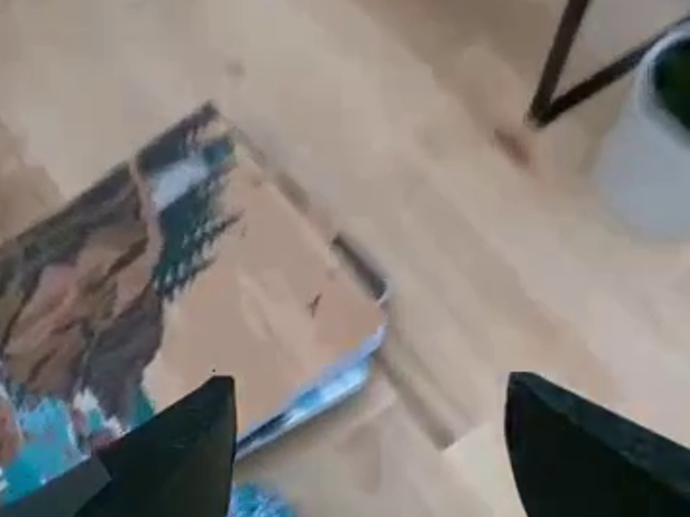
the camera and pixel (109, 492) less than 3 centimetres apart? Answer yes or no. No.
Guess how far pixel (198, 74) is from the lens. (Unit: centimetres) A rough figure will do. Around 39 centimetres.
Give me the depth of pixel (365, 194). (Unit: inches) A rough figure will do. Close to 14 inches.
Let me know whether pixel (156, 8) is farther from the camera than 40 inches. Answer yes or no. No.
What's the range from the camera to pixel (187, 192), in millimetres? 314 millimetres, roughly.
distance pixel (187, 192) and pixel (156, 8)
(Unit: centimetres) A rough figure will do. 17 centimetres or so.
